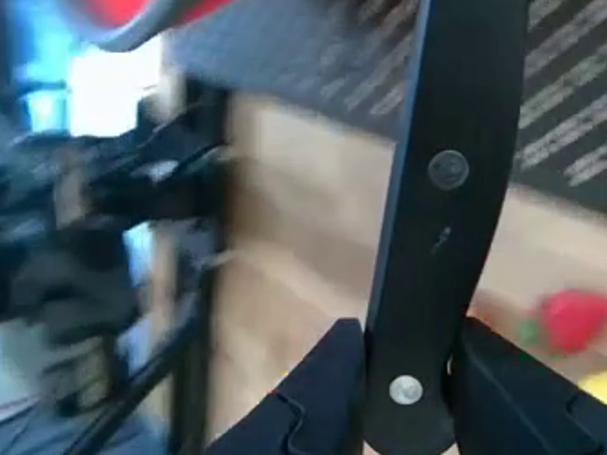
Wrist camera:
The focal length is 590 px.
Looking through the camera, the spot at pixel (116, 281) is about 38 cm away.
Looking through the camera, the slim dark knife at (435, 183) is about 9 cm away.
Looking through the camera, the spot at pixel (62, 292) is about 37 cm away.
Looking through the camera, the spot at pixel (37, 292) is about 38 cm away.
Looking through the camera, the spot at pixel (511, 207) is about 33 cm away.
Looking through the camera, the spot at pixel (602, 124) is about 15 cm away.
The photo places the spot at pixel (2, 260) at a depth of 38 cm.
